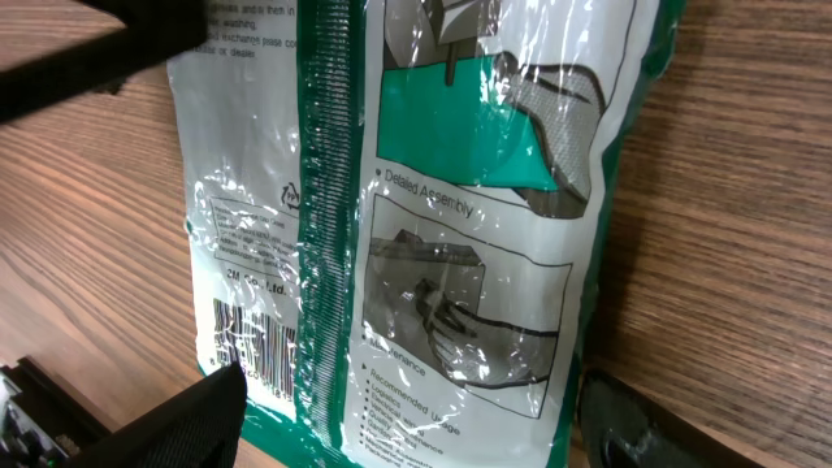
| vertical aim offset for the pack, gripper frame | Up 6 cm |
